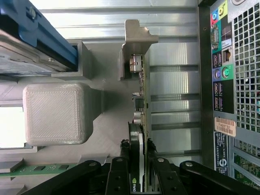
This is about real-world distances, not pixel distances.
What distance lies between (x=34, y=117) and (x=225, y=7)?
0.692ft

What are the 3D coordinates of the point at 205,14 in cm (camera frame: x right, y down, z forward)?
(9.6, -10.8, 20.1)

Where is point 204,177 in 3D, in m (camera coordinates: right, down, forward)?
(0.041, 0.044, 0.088)

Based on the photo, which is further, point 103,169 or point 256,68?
point 256,68

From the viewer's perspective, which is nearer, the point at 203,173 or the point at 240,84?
the point at 203,173

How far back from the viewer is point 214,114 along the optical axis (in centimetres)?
20.3

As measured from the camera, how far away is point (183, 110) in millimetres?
222

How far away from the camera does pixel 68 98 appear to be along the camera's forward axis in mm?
70

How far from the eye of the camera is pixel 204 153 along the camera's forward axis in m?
0.211

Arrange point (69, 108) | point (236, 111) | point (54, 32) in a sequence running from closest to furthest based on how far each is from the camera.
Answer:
point (69, 108), point (54, 32), point (236, 111)

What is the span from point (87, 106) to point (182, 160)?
0.635 ft

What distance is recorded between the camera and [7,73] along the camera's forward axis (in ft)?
0.544

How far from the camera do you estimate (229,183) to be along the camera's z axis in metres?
0.081

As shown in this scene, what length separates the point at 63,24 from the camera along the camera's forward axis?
0.212 meters

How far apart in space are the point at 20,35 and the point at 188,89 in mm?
197

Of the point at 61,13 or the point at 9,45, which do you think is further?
the point at 61,13

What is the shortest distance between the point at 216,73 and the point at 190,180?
0.483 feet

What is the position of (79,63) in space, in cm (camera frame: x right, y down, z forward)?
(-5.3, -3.9, 17.1)

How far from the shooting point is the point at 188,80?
220 millimetres

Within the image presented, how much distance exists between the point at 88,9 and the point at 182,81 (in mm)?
159

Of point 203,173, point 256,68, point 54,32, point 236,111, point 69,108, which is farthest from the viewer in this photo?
point 236,111

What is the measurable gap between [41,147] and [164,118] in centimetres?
16.5

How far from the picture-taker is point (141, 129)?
5.68 inches
